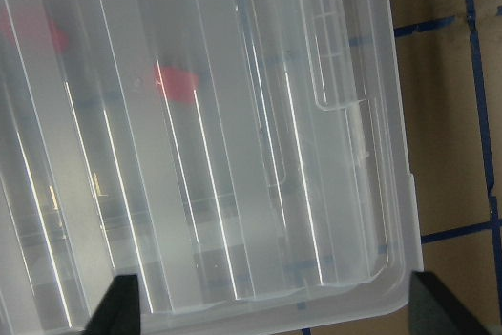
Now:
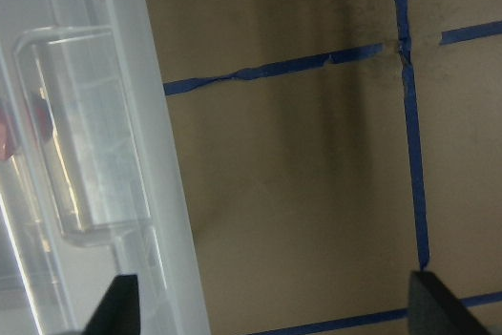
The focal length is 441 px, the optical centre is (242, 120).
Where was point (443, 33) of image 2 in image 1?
[498, 7]
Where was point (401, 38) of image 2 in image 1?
[468, 11]
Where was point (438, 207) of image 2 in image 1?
[499, 140]
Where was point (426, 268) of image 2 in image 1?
[492, 190]
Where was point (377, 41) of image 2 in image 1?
[451, 14]
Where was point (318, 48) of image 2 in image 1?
[408, 20]
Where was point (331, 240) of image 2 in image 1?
[419, 169]
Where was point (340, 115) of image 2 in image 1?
[425, 70]
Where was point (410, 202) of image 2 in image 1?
[478, 137]
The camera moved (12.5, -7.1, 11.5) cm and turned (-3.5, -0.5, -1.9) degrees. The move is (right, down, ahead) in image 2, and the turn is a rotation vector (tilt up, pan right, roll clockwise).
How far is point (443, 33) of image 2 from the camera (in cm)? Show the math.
Same point in image 1: (498, 7)
Lens distortion: small
With the camera's turn undone = (498, 7) rotated by (3.5, 0.5, 1.9) degrees = (512, -14)
Disparity in x = 512 - 443 = 69 px
Pixels from centre = 512 - 242 = 270 px
Depth = (focal length · move right - pixels from centre · move ahead) / disparity = (441 · 12.5 - 270 · 11.5) / 69 = (5512.5 - 3105) / 69 = 2407.5 / 69 = 34.9 cm
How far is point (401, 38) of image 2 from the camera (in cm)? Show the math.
Same point in image 1: (468, 11)
Lens distortion: small
With the camera's turn undone = (468, 11) rotated by (3.5, 0.5, 1.9) degrees = (481, -11)
Disparity in x = 481 - 401 = 80 px
Pixels from centre = 481 - 242 = 239 px
Depth = (focal length · move right - pixels from centre · move ahead) / disparity = (441 · 12.5 - 239 · 11.5) / 80 = (5512.5 - 2748.5) / 80 = 2764 / 80 = 34.5 cm
